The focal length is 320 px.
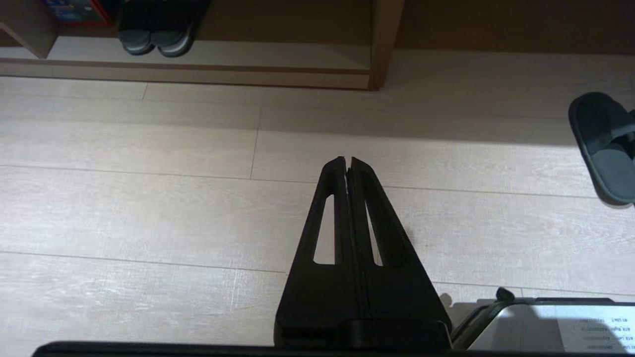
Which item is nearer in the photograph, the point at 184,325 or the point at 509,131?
the point at 184,325

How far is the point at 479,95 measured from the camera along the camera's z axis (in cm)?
78.3

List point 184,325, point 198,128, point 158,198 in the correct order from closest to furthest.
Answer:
point 184,325, point 158,198, point 198,128

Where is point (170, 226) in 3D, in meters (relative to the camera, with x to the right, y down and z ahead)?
(-0.323, 0.096, 0.702)

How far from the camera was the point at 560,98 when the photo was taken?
2.531 ft

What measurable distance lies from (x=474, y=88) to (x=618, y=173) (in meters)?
0.352

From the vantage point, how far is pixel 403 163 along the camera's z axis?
2.406 feet

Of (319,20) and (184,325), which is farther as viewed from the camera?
(319,20)

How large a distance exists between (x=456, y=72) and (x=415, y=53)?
114 mm

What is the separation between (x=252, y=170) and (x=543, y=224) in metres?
0.642

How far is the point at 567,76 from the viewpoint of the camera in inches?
31.14

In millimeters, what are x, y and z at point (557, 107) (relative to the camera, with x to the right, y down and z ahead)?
(572, -179, 764)

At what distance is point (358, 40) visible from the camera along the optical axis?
760 mm

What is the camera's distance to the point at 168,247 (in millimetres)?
687

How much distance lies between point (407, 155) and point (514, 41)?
17.37 inches

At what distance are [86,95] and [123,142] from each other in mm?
186

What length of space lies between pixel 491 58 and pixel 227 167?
2.338 feet

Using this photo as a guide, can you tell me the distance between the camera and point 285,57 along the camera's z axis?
2.471 ft

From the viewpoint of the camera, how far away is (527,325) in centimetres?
39.0

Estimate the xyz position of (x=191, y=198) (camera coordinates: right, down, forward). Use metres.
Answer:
(-0.285, 0.035, 0.723)

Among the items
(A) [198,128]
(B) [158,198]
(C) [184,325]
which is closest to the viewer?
(C) [184,325]

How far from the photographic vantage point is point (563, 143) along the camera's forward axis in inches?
28.89

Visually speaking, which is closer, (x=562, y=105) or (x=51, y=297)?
(x=51, y=297)
